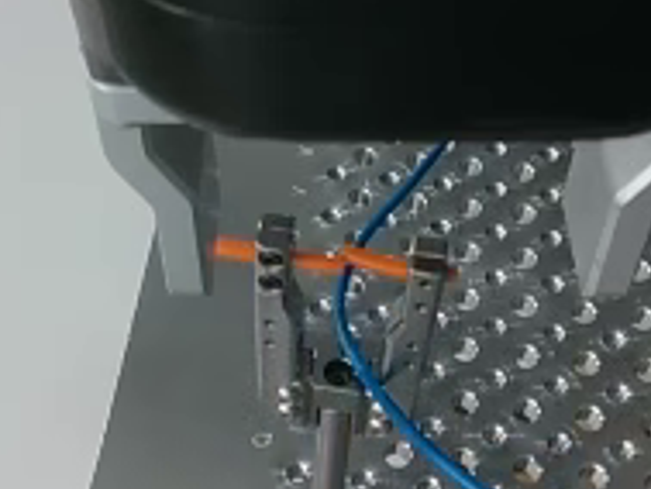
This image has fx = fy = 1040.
Input: Would you say pixel x=521, y=156 is behind pixel x=249, y=466, depth-wise, from the camera's view?
[1] No [2] Yes
Output: [2] Yes
Input: How distant is pixel x=521, y=156 from pixel x=25, y=301?
[1] 10.0 cm [2] 19.1 cm
Output: [2] 19.1 cm
Input: Quick one: depth of pixel x=177, y=311?
[1] 163.9 cm [2] 352.4 cm [3] 76.3 cm [4] 35.5 cm
Output: [4] 35.5 cm
Input: Give the depth of pixel x=46, y=222 relative to the camera.
[1] 66.4 cm [2] 38.8 cm [3] 22.7 cm
Output: [2] 38.8 cm
Input: For this image, determine the depth of pixel x=32, y=39.
[1] 94.0 cm [2] 45.1 cm [3] 409.5 cm [4] 196.2 cm
Output: [2] 45.1 cm
Input: What is the depth value of pixel x=456, y=191?
[1] 150.7 cm [2] 19.8 cm [3] 76.6 cm [4] 38.9 cm
Output: [4] 38.9 cm
